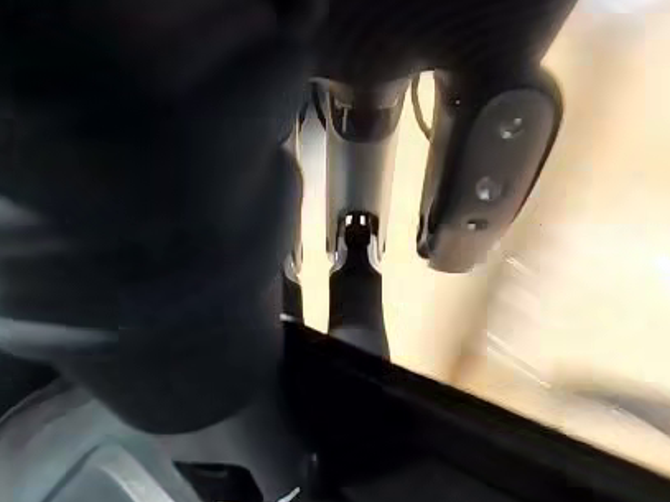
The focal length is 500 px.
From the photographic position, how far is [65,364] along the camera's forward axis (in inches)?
2.62

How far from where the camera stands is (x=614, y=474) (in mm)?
83

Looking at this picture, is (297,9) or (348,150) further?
(348,150)

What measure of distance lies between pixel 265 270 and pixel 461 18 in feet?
0.145

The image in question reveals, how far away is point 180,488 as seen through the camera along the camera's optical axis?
0.404 ft

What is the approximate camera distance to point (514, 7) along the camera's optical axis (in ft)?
0.240

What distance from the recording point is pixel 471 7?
0.240 ft

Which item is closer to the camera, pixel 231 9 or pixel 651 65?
pixel 231 9

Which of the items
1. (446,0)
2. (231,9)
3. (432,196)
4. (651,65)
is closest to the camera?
(231,9)

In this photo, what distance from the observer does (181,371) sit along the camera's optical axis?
0.235 feet

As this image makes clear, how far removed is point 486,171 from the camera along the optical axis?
0.326 feet

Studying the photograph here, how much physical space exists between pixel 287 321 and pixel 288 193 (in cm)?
4.0

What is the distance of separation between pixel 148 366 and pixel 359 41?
0.056 m

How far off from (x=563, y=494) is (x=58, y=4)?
0.327ft

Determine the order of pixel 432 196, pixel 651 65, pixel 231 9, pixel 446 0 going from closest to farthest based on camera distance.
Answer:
pixel 231 9 → pixel 446 0 → pixel 432 196 → pixel 651 65

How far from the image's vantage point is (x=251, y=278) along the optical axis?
7.1 centimetres

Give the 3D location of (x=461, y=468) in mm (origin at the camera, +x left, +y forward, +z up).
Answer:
(-25, 94, -43)

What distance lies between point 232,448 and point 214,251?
0.143ft

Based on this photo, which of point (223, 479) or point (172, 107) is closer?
point (172, 107)

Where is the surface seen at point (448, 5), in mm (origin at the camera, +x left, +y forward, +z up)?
(-15, 73, 32)

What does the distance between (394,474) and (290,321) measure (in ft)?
0.129

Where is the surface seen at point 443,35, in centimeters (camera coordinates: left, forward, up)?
(-1.6, 7.9, 3.1)

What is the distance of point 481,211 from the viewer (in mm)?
106
